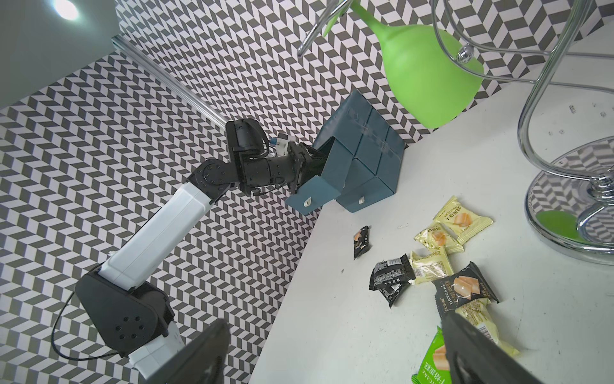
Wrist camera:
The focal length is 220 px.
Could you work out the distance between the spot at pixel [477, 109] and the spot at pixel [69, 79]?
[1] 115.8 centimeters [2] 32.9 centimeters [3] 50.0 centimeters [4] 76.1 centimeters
[1]
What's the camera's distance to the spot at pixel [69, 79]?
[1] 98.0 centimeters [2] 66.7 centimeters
[2]
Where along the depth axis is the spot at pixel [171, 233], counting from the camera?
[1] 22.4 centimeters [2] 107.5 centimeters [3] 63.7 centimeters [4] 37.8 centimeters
[4]
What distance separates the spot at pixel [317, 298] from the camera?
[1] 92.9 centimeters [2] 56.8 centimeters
[2]
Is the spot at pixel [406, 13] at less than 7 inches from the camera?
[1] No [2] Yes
[1]
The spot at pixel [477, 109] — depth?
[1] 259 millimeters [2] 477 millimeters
[2]
